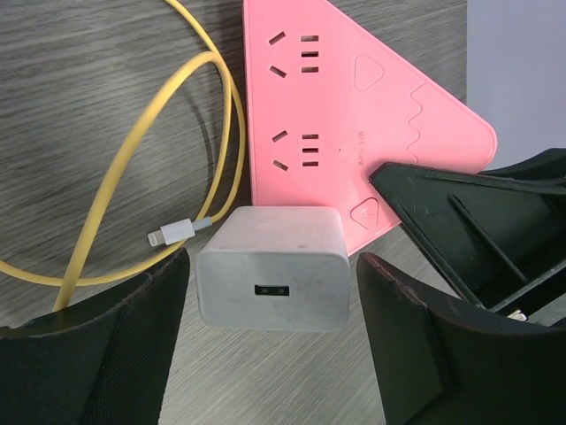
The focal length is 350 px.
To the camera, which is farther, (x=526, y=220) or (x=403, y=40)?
(x=403, y=40)

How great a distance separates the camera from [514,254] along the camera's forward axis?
0.156m

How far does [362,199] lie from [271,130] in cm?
5.2

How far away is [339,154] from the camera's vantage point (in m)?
0.156

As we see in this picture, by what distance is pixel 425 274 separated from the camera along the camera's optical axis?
1.194ft

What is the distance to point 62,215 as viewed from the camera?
13.7 cm

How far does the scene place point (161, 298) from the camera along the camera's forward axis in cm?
11.3

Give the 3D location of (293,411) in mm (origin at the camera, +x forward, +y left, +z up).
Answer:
(262, -7, -150)

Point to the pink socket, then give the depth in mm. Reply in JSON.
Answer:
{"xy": [354, 115], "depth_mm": 153}

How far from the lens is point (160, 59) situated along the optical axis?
148 millimetres

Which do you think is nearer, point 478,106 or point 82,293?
point 82,293

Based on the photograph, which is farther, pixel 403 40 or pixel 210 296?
pixel 403 40

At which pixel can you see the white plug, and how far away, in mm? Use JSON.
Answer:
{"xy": [271, 279], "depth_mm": 116}

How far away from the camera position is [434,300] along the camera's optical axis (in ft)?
0.299

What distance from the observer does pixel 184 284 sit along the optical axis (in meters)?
0.142

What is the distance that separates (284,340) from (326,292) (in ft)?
0.458

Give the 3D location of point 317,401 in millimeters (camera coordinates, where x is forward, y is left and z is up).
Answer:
(280, -27, -152)

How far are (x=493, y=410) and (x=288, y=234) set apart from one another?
0.080 meters

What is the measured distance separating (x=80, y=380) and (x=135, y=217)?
0.098 m
